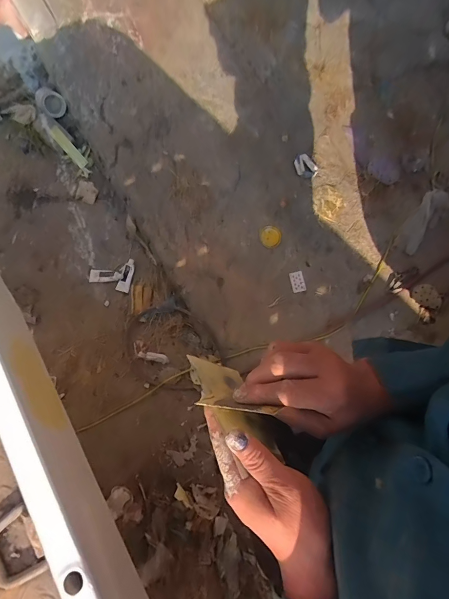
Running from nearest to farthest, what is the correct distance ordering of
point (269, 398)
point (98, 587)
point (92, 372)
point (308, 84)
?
point (269, 398)
point (98, 587)
point (92, 372)
point (308, 84)

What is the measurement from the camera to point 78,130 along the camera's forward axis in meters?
1.657

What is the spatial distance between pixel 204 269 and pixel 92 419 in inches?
30.16

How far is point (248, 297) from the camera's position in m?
1.397

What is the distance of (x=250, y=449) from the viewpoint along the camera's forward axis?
0.301 metres

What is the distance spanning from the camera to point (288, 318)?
1.405 m

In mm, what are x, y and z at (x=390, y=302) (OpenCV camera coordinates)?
(703, 11, 1422)

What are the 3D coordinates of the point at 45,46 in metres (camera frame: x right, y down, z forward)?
(-0.765, -1.080, 1.433)

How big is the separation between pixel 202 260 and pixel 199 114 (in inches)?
25.34

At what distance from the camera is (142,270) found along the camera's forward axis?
5.012 feet

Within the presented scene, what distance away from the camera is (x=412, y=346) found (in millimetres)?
464

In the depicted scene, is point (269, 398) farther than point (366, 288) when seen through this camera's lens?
No

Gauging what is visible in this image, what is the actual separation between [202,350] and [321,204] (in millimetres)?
805

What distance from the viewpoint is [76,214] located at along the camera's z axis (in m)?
1.560

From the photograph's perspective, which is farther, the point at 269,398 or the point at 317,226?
the point at 317,226

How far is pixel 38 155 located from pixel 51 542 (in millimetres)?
1719

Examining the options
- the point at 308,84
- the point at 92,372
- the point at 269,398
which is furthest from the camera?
the point at 308,84

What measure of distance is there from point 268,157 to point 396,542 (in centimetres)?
145.0

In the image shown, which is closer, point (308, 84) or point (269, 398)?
point (269, 398)

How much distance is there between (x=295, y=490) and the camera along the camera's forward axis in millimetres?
284

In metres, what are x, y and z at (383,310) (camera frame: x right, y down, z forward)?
(0.676, 0.045, 1.426)

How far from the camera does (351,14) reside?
1.557m

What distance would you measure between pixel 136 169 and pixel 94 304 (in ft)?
2.005
